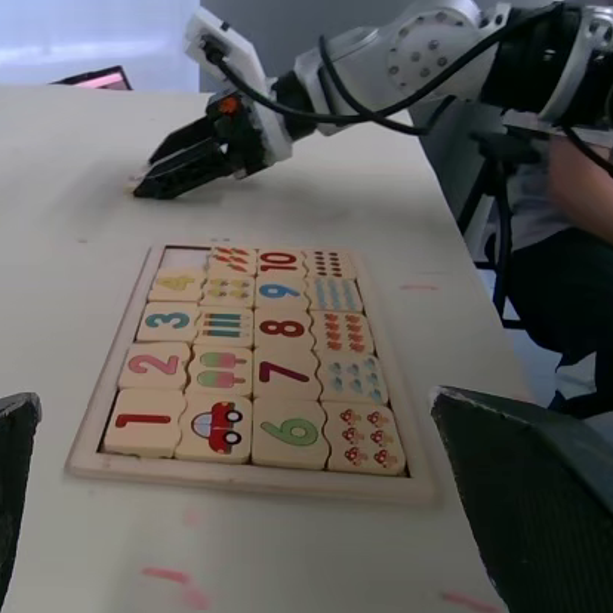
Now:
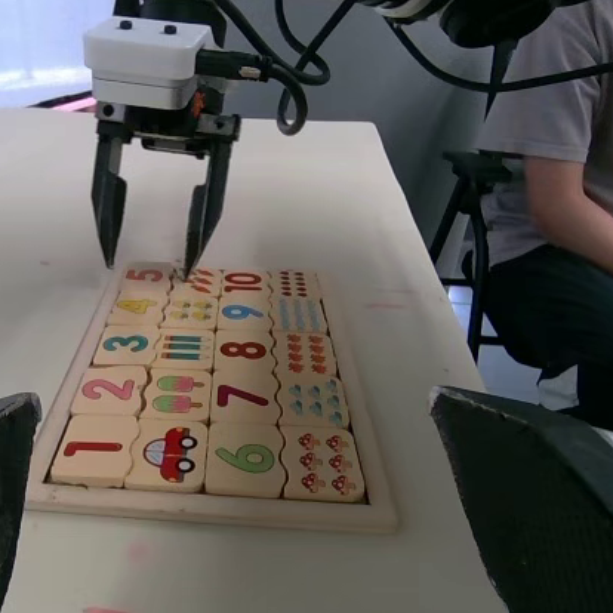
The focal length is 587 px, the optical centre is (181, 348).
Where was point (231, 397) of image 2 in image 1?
[273, 373]
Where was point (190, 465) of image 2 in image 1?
[237, 438]
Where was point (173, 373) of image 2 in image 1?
[216, 350]
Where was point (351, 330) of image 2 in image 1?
[386, 311]
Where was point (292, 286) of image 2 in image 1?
[327, 266]
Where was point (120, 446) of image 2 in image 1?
[169, 418]
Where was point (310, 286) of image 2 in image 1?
[344, 266]
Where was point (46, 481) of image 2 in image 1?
[100, 451]
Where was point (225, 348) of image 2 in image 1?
[265, 326]
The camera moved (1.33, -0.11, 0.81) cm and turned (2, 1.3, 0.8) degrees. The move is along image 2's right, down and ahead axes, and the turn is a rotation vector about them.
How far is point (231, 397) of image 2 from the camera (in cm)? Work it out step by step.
In image 1: (273, 373)
Lens distortion: small
Without the rotation = (273, 373) rotated by (-2, -1.3, -0.8) degrees = (260, 392)
Parallax in x = 260 - 231 = 29 px
Pixels from centre = 260 - 181 = 79 px
Depth = (focal length * move right - pixels from centre * move ahead) / parallax = (587 * 1.33 - 79 * 0.81) / 29 = (780.71 - 63.99) / 29 = 716.72 / 29 = 24.7 cm
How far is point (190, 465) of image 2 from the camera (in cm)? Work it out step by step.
In image 1: (237, 438)
Lens distortion: small
Without the rotation = (237, 438) rotated by (-2, -1.3, -0.8) degrees = (225, 458)
Parallax in x = 225 - 190 = 35 px
Pixels from centre = 225 - 181 = 44 px
Depth = (focal length * move right - pixels from centre * move ahead) / parallax = (587 * 1.33 - 44 * 0.81) / 35 = (780.71 - 35.64) / 35 = 745.07 / 35 = 21.3 cm
